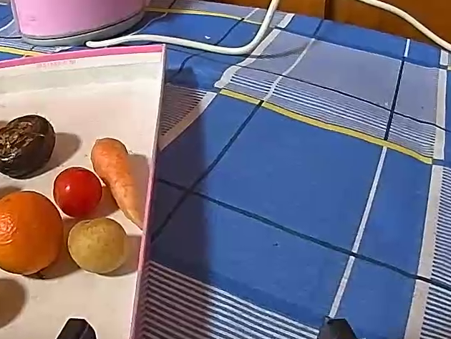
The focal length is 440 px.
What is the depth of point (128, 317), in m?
0.181
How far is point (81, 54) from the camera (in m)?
0.329
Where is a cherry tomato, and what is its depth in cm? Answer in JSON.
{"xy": [78, 191], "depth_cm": 21.5}
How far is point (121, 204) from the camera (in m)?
0.227
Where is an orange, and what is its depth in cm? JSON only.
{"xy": [22, 233], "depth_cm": 18.1}
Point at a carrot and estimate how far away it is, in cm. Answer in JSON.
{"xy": [109, 155], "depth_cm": 23.6}
